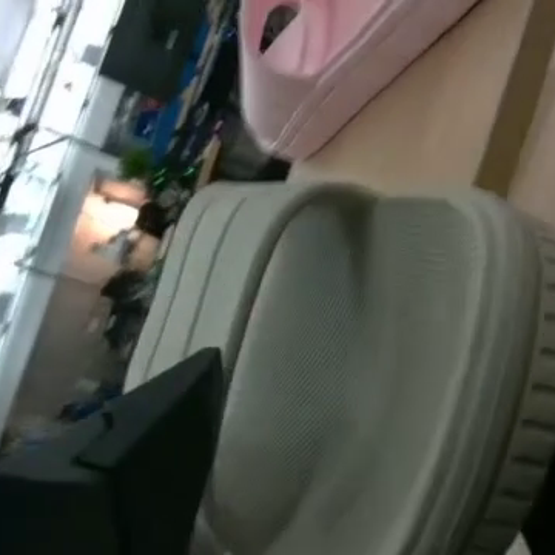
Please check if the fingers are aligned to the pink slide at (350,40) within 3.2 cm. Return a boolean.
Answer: false
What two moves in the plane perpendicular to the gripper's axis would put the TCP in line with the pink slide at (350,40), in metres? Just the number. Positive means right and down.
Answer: 0.009, -0.078
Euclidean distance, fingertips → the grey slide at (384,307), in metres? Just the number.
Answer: 0.019
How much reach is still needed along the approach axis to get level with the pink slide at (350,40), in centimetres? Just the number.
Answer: 12.3
